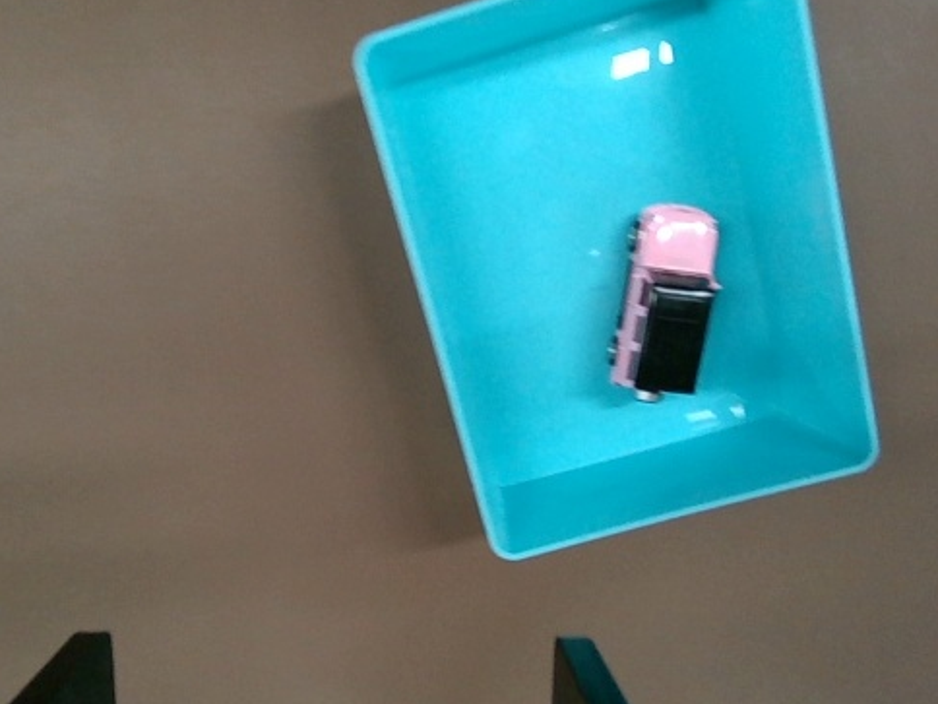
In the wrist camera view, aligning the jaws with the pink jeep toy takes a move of 19.6 centimetres to the right and 8.3 centimetres up.
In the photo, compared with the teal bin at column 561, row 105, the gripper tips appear lower.
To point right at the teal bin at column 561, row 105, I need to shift 13.0 centimetres to the right and 20.5 centimetres up.
